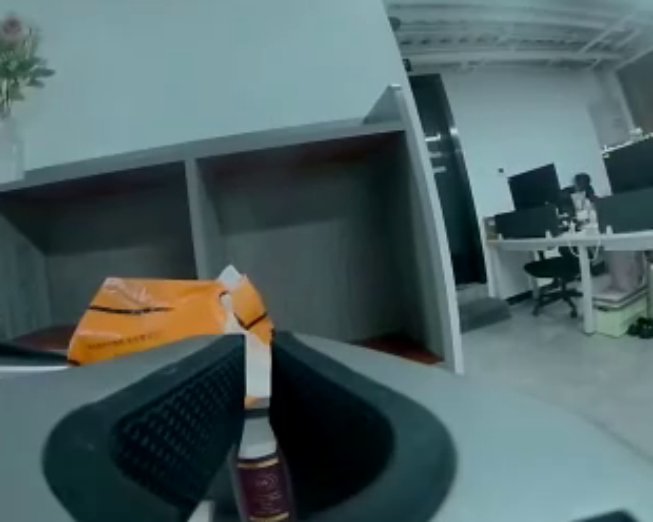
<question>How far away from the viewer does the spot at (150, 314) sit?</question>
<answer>About 0.18m.</answer>
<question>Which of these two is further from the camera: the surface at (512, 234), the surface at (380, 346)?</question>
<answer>The surface at (512, 234).</answer>
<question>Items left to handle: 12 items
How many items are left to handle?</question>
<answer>12 items</answer>
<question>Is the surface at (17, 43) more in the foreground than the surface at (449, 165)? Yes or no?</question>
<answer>Yes.</answer>
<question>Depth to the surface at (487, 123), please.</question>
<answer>About 3.36m.</answer>
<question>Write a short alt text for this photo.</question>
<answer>A gripper's dark jaws close on a narrow item beside an orange package, with empty grey shelves and an office behind.</answer>
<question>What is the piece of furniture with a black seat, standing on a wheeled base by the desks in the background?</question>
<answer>It is an office chair.</answer>
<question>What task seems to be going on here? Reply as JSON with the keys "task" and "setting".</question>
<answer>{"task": "handling an item with a gripper", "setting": "office"}</answer>
